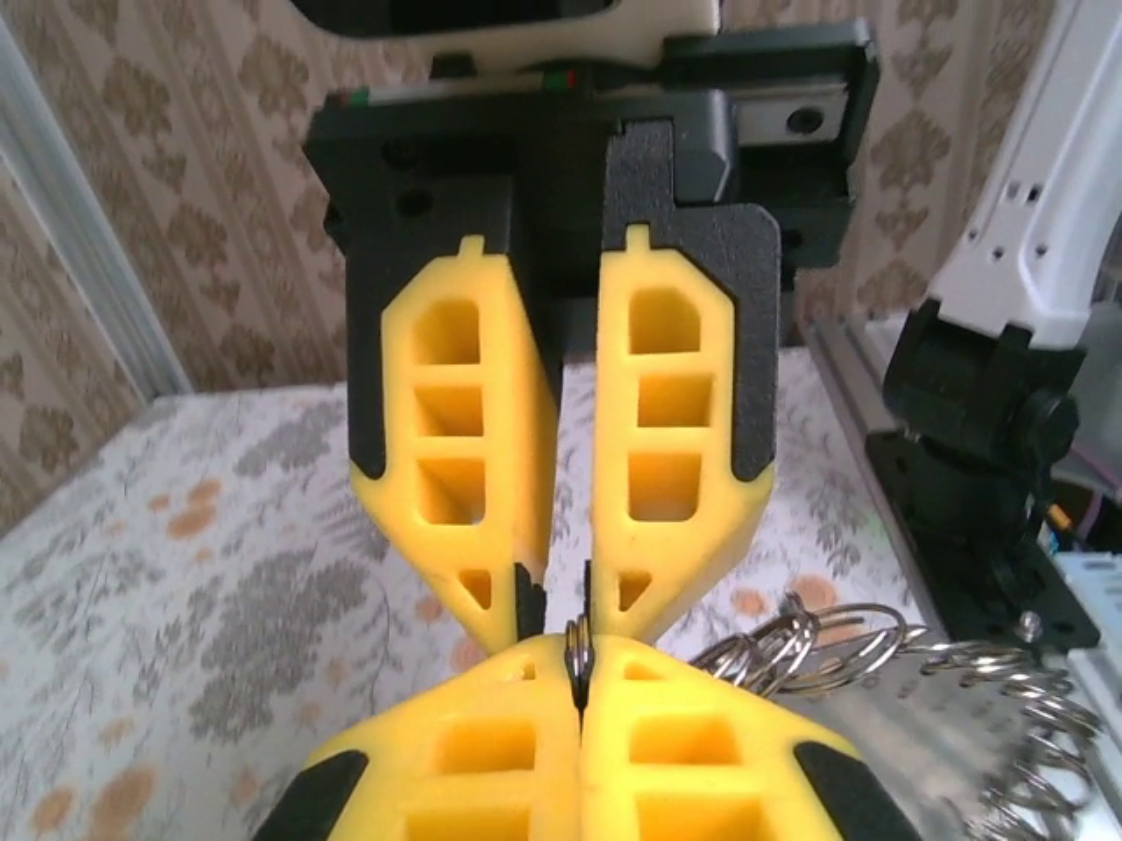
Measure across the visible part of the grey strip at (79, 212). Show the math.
Real size ≈ 5.6 cm
Edge pixels: (46, 230), (99, 203)
Size in pixels = √((99 - 46)² + (230 - 203)²) = 59 px
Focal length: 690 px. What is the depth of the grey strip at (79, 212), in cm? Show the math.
Depth = focal length · real size / size in pixels = 690 · 5.6 / 59 = 65.5 cm
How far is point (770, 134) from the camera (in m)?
0.118
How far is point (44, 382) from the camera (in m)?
0.671
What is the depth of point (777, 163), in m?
0.127
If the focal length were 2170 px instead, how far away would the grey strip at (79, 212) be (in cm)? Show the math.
Depth = focal length · real size / size in pixels = 2170 · 5.6 / 59 = 206.0 cm
